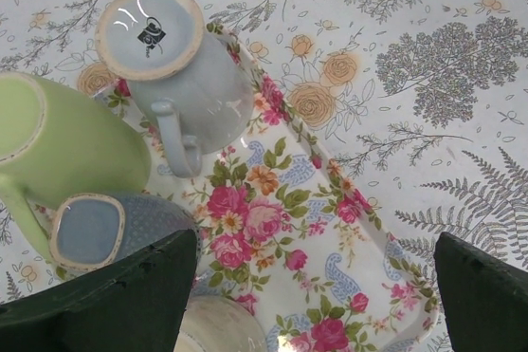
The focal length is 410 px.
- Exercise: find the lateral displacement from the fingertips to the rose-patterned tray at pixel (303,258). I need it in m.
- 0.009 m left
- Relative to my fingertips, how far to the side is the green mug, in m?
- 0.151 m left
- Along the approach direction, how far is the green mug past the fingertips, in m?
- 0.082 m
